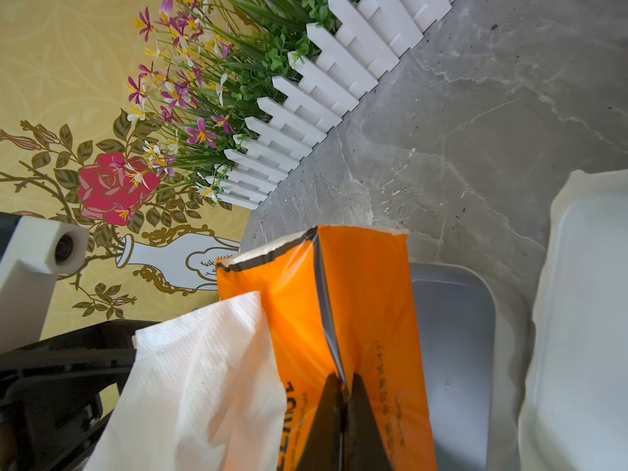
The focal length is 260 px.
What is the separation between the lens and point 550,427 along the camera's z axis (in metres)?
0.170

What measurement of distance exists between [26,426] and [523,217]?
0.338 meters

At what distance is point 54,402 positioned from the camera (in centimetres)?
15.7

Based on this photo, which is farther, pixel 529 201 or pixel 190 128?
pixel 190 128

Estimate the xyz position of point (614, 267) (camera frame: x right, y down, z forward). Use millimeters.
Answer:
(203, 20, 159)

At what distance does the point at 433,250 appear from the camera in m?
0.260

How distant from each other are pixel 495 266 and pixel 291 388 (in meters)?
0.200

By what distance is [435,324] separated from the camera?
24.5 centimetres

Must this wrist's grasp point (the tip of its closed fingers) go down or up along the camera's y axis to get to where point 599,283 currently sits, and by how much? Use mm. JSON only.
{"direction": "up", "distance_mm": 20}

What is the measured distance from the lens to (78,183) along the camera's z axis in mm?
498

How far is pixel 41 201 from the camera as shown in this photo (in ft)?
1.596

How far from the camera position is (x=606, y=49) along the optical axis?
183 mm

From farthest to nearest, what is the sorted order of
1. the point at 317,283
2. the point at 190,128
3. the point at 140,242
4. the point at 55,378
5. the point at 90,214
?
the point at 140,242
the point at 90,214
the point at 190,128
the point at 55,378
the point at 317,283

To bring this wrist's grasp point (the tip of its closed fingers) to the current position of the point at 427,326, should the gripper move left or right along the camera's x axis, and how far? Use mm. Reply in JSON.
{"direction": "right", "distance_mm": 103}

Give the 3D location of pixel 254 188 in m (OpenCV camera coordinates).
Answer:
(-0.121, -0.092, 0.566)

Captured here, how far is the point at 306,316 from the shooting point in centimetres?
9.9

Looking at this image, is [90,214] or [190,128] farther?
[90,214]

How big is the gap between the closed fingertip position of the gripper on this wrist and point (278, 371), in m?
0.034

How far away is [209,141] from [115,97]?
0.186 meters

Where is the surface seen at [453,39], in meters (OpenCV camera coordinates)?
(0.161, -0.209, 0.289)

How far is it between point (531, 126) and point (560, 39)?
7.3 centimetres

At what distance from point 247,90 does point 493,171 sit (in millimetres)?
327

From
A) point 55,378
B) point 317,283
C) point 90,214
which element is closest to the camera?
point 317,283

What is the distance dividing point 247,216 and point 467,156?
518 millimetres

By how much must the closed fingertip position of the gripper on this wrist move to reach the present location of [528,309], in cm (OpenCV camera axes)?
(15.8, 0.3, 9.6)

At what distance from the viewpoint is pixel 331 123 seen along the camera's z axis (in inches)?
17.13

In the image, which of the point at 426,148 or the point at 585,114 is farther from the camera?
the point at 426,148
